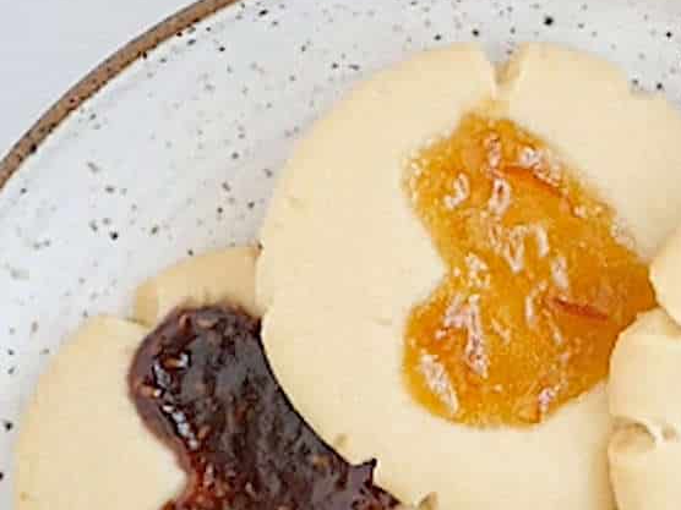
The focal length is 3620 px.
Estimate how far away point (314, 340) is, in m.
0.591
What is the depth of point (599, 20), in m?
0.608
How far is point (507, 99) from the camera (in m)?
0.596
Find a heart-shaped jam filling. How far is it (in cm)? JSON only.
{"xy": [513, 279], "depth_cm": 59.8}
